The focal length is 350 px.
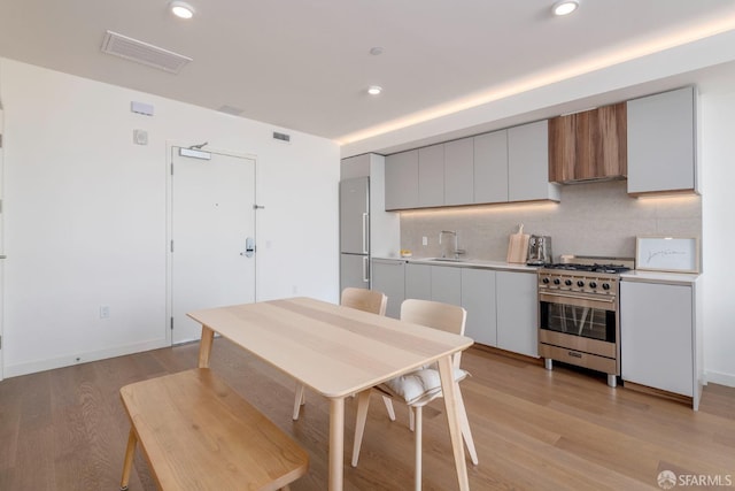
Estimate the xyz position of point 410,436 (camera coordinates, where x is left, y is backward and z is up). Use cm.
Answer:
(-26, -209, -114)

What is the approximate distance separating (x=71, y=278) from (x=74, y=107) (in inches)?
60.8

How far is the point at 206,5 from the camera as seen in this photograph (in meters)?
2.17

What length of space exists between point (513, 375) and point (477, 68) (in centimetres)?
264

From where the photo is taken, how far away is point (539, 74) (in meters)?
3.05

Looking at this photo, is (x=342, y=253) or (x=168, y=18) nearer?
(x=168, y=18)

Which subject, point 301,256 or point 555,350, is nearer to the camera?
point 555,350

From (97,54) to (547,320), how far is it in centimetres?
434

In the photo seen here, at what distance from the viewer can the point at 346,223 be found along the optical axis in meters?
5.09

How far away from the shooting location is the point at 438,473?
177 cm

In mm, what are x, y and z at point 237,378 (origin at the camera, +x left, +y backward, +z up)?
(1085, -2912, -1109)

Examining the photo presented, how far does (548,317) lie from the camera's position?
123 inches

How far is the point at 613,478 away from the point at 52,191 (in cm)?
450

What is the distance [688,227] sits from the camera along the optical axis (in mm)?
2885

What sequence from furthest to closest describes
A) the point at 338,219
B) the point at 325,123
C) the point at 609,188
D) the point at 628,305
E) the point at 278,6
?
the point at 338,219 > the point at 325,123 > the point at 609,188 > the point at 628,305 > the point at 278,6

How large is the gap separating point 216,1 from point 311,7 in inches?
22.7

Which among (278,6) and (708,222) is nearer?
(278,6)

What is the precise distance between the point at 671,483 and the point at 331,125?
14.3 feet

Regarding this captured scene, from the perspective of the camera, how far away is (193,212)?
12.6 feet

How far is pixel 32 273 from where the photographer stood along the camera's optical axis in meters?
2.99

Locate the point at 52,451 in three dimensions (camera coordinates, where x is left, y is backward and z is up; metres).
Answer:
(1.77, -1.96, -1.15)

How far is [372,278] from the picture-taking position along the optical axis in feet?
15.8

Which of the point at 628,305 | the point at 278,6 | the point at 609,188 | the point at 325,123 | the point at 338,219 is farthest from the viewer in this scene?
the point at 338,219
